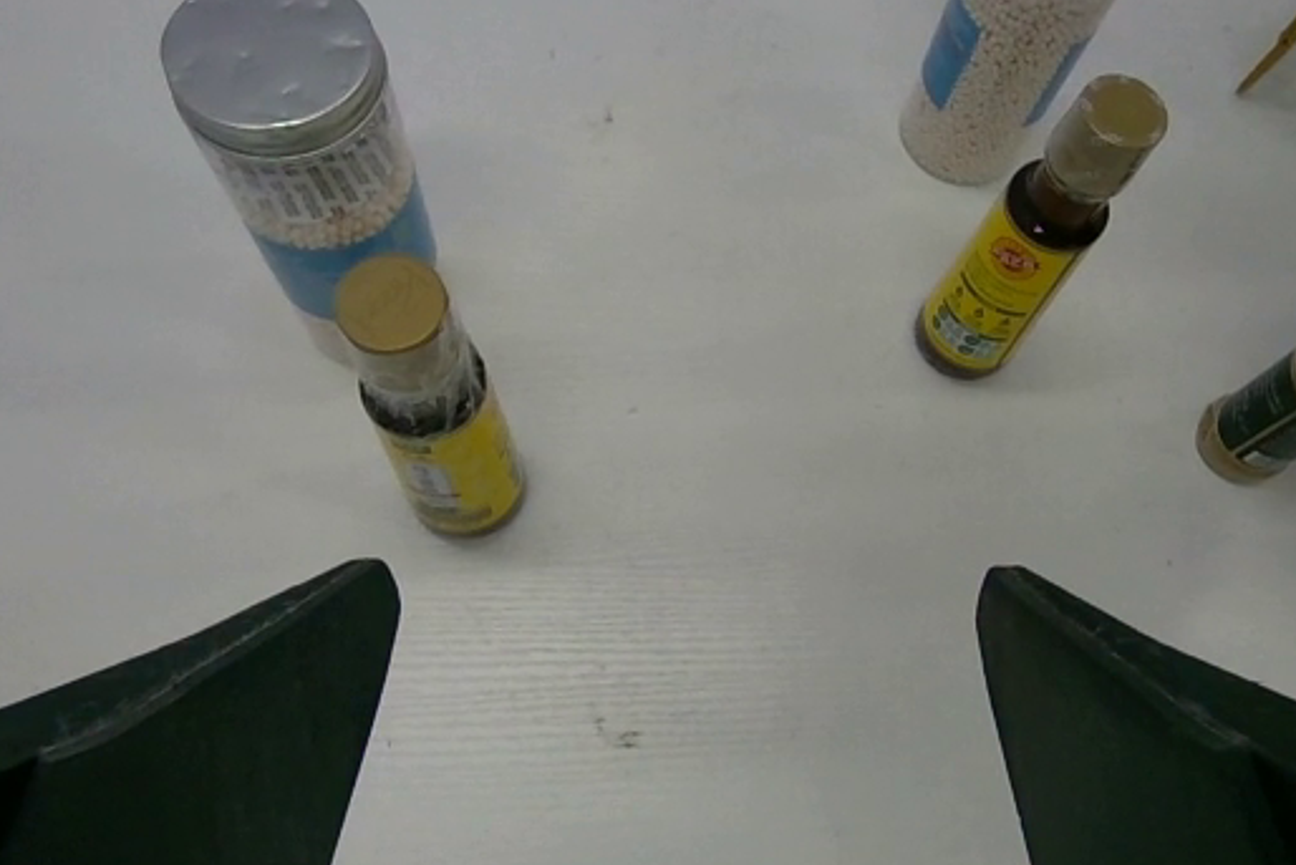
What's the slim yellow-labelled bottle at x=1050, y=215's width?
3.3 centimetres
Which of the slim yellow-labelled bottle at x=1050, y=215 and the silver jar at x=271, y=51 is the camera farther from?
The slim yellow-labelled bottle
